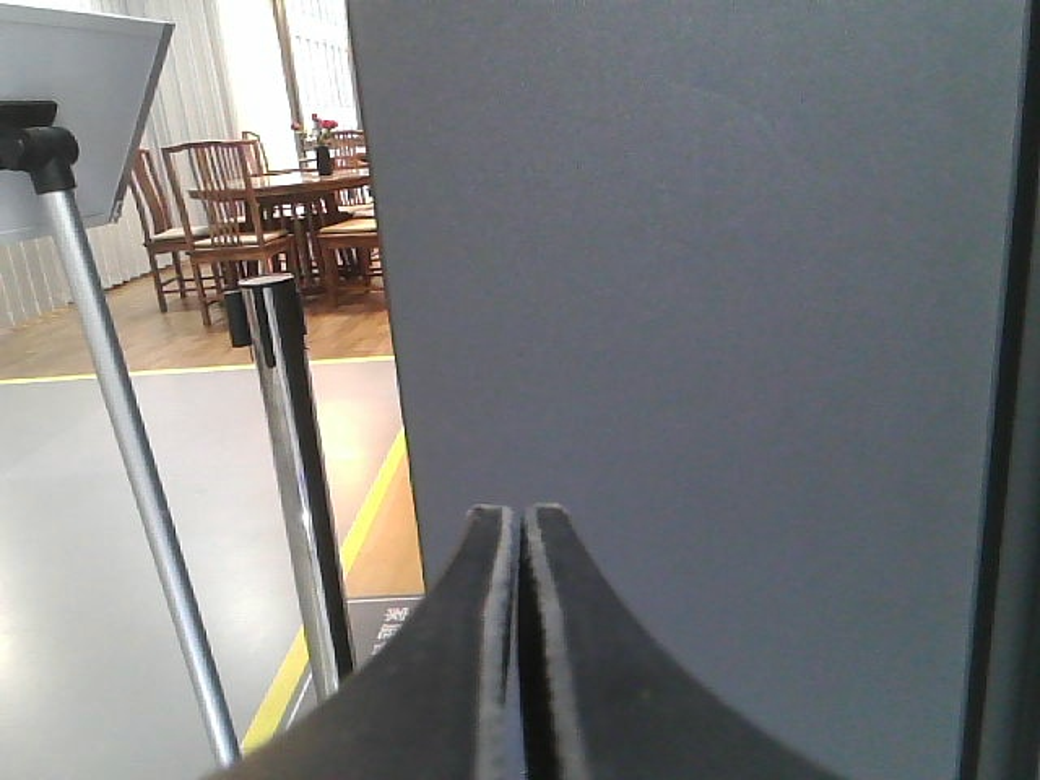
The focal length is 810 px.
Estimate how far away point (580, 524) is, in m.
0.533
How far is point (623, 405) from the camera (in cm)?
50.8
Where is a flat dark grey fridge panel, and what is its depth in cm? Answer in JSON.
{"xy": [699, 246], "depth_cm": 47.5}
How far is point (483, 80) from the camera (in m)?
0.470
